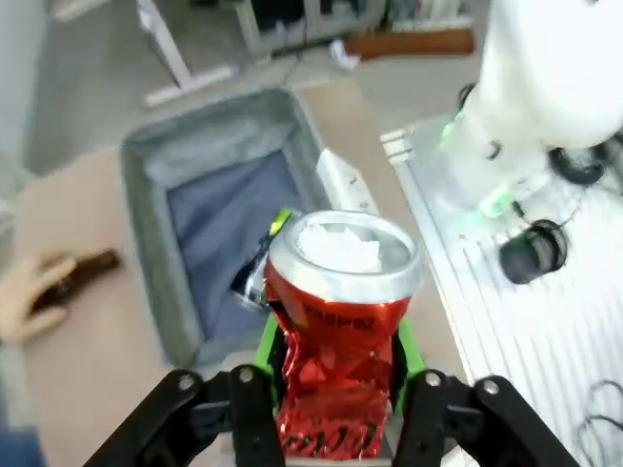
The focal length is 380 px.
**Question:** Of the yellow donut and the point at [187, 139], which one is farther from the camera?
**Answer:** Not in this picture

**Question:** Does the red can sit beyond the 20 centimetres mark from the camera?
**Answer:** No

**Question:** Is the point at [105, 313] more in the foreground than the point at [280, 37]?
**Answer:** Yes

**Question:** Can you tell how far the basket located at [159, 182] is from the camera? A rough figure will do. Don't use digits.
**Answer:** Forty-seven centimetres

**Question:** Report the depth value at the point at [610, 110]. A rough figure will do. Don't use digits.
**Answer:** Twenty-five centimetres

